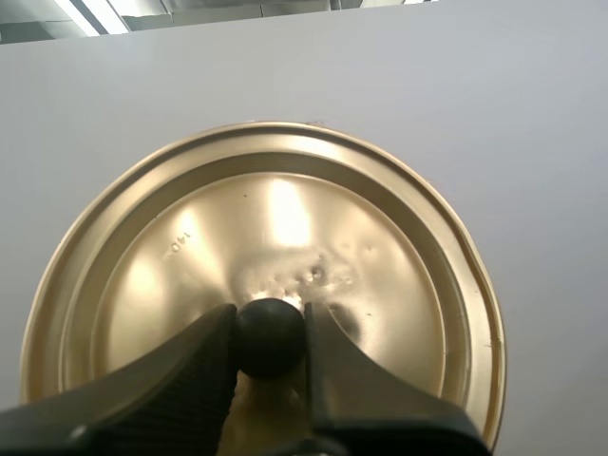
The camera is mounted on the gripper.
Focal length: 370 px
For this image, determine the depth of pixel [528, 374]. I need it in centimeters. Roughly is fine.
42 cm
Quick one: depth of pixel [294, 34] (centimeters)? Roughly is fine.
37 cm
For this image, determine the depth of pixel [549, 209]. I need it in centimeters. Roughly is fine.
41 cm
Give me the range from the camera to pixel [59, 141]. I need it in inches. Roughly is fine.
14 in
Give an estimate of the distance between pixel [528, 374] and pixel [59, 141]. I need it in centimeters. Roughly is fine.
56 cm
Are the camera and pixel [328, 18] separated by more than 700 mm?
No
